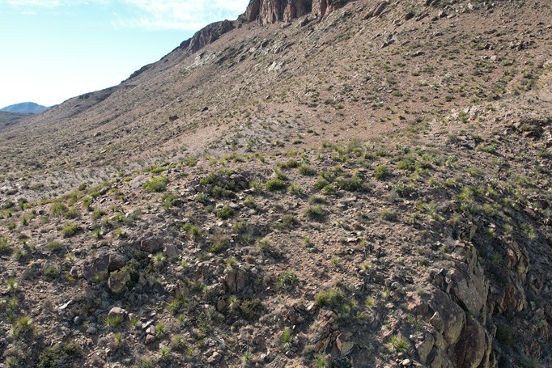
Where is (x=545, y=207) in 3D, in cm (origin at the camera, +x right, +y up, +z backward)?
(1175, -103, -1677)

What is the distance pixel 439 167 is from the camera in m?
18.5

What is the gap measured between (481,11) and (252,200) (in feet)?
143

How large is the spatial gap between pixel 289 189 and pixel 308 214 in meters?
2.03

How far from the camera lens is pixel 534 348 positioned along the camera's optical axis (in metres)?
10.7

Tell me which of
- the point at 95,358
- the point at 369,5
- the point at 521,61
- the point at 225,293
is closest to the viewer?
the point at 95,358

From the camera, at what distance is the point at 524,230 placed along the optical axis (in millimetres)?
14723

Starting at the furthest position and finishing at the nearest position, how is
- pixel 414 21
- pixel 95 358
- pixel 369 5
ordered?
1. pixel 369 5
2. pixel 414 21
3. pixel 95 358

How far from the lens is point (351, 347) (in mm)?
9076

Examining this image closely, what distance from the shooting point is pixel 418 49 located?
4293cm

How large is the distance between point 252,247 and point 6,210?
10809mm

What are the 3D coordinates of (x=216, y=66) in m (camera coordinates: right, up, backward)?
(-11.60, 23.01, -80.48)

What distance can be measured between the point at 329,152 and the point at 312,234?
310 inches

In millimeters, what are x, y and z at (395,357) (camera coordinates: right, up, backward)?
(2748, -4001, -8796)

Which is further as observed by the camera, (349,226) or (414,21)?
(414,21)

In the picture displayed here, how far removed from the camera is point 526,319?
11.4m

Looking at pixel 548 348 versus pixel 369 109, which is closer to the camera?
pixel 548 348

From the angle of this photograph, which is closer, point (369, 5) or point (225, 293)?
point (225, 293)

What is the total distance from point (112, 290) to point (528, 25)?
45475 millimetres

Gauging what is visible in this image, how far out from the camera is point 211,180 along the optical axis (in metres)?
16.2

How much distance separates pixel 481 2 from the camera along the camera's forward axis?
46.6 m

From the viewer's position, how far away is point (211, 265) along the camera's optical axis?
11.8 m

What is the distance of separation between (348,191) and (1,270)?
11.7 m
